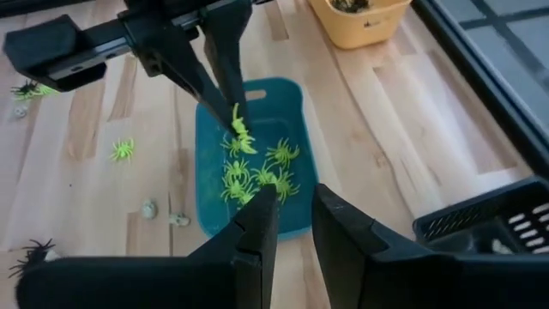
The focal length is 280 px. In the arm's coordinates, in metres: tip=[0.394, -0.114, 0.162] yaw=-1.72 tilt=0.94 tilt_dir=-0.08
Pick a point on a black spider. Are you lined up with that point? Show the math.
Black spider: pixel (37, 251)
Spot straight below the gripper: (303, 273)
Gap right in the image: about -0.259 m
Gap up in the image: about 0.021 m
Image right, in the arm's axes = (cos(yaw), sin(yaw)) = (cos(-1.72), sin(-1.72)) = (-0.149, -0.989)
Image up, in the arm's axes = (-sin(yaw), cos(yaw)) = (0.989, -0.149)
Move = gap right * image right + gap up * image up = -0.259 * (-0.149, -0.989) + 0.021 * (0.989, -0.149) = (0.059, 0.253) m
New position = tip + move = (0.394, -0.114) + (0.059, 0.253) = (0.453, 0.139) m
Distance to move = sqrt(0.059^2 + 0.253^2) = 0.260 m
Lined up (within 0.02 m)? 0.260 >= 0.02, so no
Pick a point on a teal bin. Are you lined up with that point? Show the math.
Teal bin: pixel (277, 121)
Spot straight below the gripper: (303, 273)
Gap right in the image: about -0.020 m
Gap up in the image: about 0.155 m
Image right, in the arm's axes = (cos(yaw), sin(yaw)) = (cos(-1.72), sin(-1.72)) = (-0.149, -0.989)
Image up, in the arm's axes = (-sin(yaw), cos(yaw)) = (0.989, -0.149)
Move = gap right * image right + gap up * image up = -0.020 * (-0.149, -0.989) + 0.155 * (0.989, -0.149) = (0.156, -0.003) m
New position = tip + move = (0.394, -0.114) + (0.156, -0.003) = (0.550, -0.117) m
Distance to move = sqrt(0.156^2 + (-0.003)^2) = 0.156 m
Lined up (within 0.02 m)? 0.156 >= 0.02, so no
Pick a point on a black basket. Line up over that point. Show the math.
Black basket: pixel (496, 223)
Spot straight below the gripper: (303, 273)
Gap right in the image: about 0.170 m
Gap up in the image: about 0.036 m
Image right, in the arm's axes = (cos(yaw), sin(yaw)) = (cos(-1.72), sin(-1.72)) = (-0.149, -0.989)
Image up, in the arm's axes = (-sin(yaw), cos(yaw)) = (0.989, -0.149)
Move = gap right * image right + gap up * image up = 0.170 * (-0.149, -0.989) + 0.036 * (0.989, -0.149) = (0.010, -0.173) m
New position = tip + move = (0.394, -0.114) + (0.010, -0.173) = (0.404, -0.287) m
Distance to move = sqrt(0.010^2 + (-0.173)^2) = 0.173 m
Already lined up (within 0.02 m)? 0.173 >= 0.02, so no
